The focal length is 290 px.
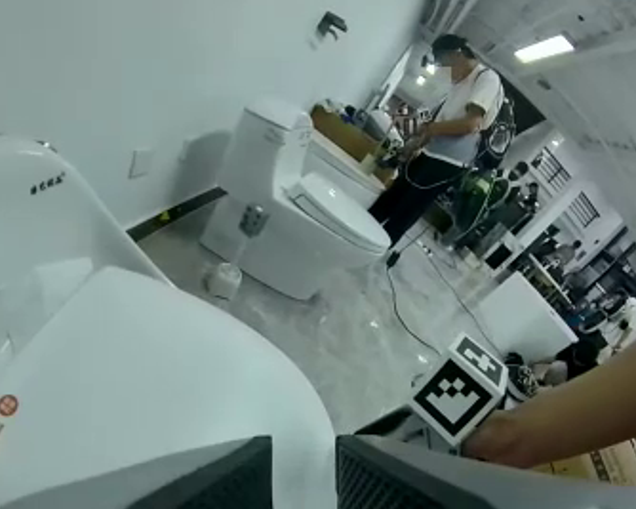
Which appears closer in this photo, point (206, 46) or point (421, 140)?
point (206, 46)

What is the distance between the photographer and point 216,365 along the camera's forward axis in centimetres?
35.4

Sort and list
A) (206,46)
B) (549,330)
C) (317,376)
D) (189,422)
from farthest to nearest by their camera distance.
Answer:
(549,330), (317,376), (206,46), (189,422)

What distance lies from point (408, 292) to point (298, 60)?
1684mm

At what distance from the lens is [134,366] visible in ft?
0.92

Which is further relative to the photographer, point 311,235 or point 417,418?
point 311,235

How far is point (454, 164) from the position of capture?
1713 millimetres

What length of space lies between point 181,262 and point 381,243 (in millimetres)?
796

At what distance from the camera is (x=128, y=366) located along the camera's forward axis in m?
0.28

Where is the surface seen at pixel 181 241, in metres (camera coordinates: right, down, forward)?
(-0.586, -0.069, 1.177)

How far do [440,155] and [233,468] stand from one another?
1.92 metres

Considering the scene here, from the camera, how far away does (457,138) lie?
1.60 m

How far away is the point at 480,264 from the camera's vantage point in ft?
14.84

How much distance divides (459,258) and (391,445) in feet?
14.92

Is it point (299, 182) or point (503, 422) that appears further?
point (299, 182)

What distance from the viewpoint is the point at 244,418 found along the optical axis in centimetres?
31.8

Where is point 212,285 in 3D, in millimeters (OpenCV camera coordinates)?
(-398, 109, 1039)

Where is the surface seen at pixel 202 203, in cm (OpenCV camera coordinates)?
(-58.9, -27.7, 143.1)

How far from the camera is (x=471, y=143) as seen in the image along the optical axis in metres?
1.62

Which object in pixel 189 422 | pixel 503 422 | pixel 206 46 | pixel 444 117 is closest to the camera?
pixel 503 422

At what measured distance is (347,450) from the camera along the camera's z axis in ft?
0.29

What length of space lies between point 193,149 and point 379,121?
5.945 feet

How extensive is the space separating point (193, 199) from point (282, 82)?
760mm
